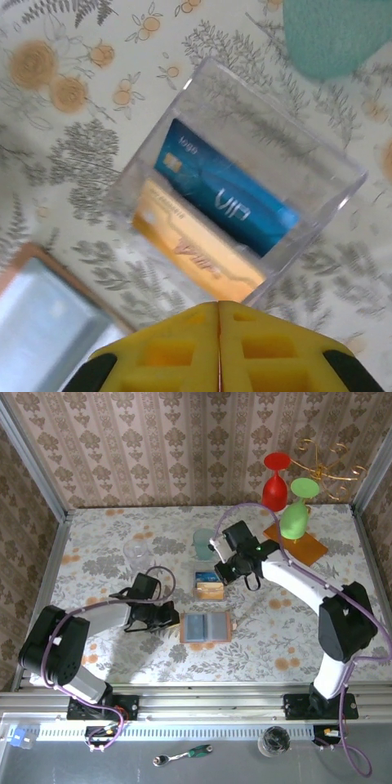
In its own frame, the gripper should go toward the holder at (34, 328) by 4.8 inches to the left and 3.9 inches down.
